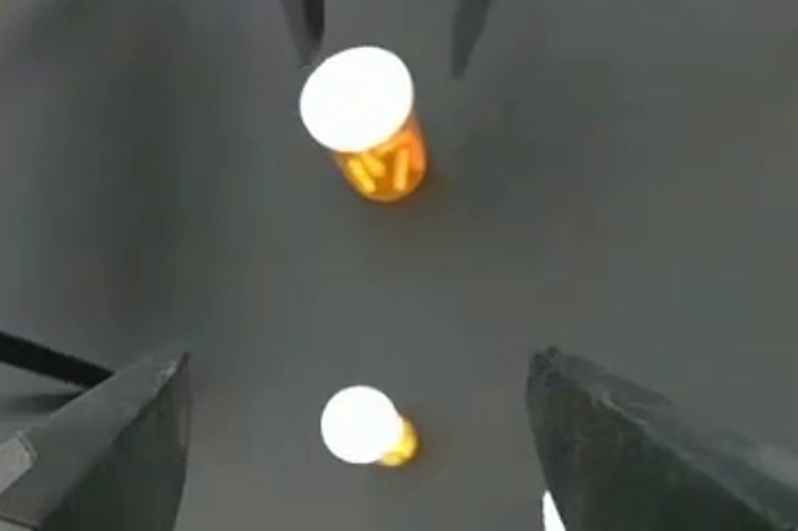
Tell me how far into the scene the white cap at (358,96) sits, measured from the camera.
0.300 m

Jaw opening for the white cap at (358,96)?
0.046 m

